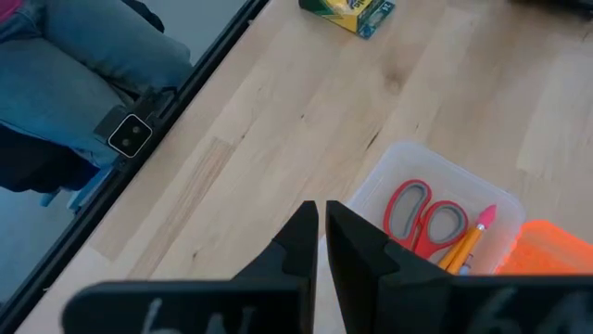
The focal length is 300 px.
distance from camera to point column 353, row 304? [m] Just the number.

0.079

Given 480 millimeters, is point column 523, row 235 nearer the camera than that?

Yes.

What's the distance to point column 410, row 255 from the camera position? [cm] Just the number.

6.7

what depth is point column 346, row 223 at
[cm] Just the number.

8.6

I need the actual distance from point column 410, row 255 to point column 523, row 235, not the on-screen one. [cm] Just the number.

30.3

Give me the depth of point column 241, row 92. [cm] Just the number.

39.6

